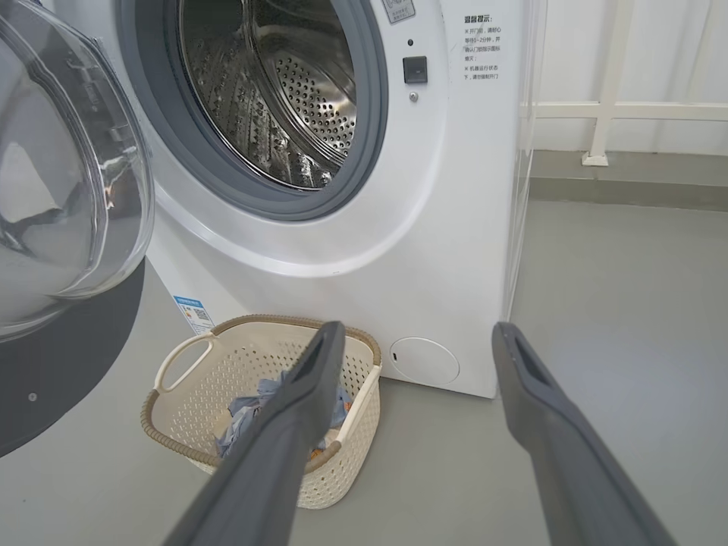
The spot at (425, 520) lies at roughly 431 millimetres from the camera.
In camera coordinates, the spot at (465, 413) has a depth of 530 millimetres.
From the lens, the spot at (471, 130) is about 315 millimetres away.
Between the spot at (383, 409) and the spot at (664, 149), the one that lies farther from the camera is the spot at (664, 149).
The range from the camera to the spot at (408, 160) is 371 millimetres.
The Euclidean distance from the spot at (664, 149) to the spot at (208, 219) measures 1205 millimetres.
